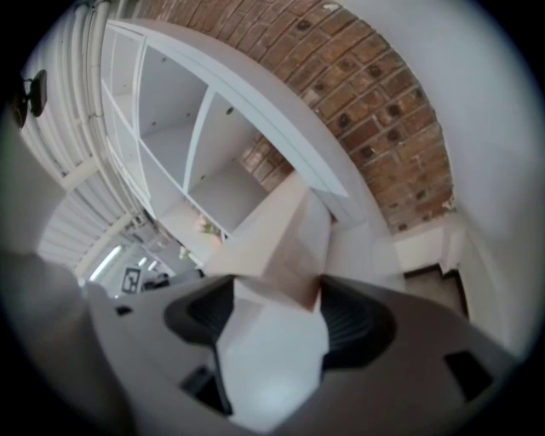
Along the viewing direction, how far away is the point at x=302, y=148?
approximately 11.7cm
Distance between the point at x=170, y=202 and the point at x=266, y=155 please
approximately 76.4cm
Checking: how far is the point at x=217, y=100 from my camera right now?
approximately 12.0cm
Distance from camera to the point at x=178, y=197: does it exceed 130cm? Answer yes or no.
no
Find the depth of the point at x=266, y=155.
approximately 48.0cm
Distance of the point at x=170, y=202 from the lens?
approximately 75.5cm
